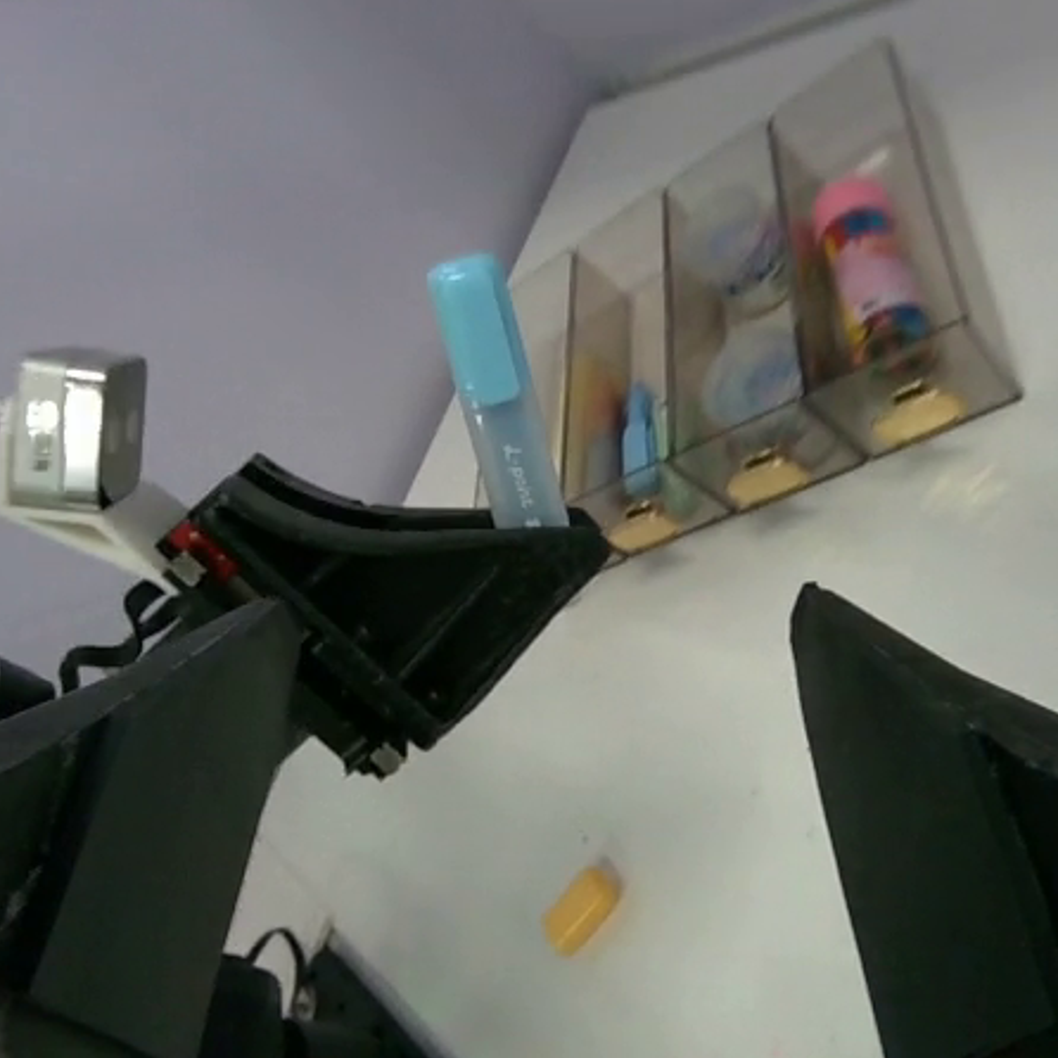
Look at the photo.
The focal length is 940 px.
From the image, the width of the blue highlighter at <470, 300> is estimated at 22 millimetres.
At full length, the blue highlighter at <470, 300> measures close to 84 millimetres.
